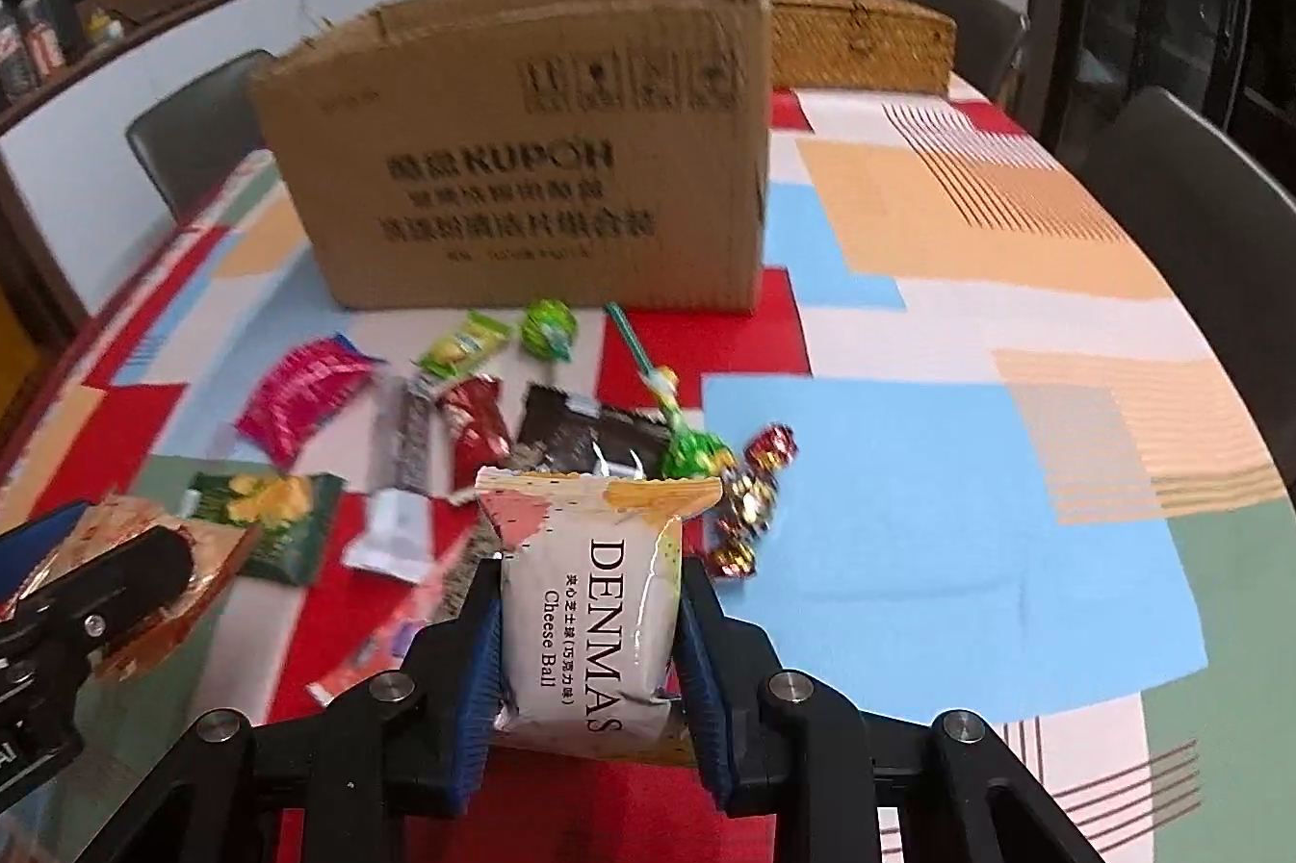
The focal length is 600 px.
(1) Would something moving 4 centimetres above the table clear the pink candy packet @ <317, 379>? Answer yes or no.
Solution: Yes.
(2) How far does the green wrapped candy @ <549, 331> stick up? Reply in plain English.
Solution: Its top is 2.3 centimetres up.
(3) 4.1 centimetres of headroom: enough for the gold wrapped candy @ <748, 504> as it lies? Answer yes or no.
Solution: Yes.
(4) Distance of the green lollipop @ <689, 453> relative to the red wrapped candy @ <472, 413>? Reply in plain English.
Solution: My estimate is 8.8 centimetres.
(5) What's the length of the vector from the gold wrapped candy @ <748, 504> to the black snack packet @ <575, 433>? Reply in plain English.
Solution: 6.7 centimetres
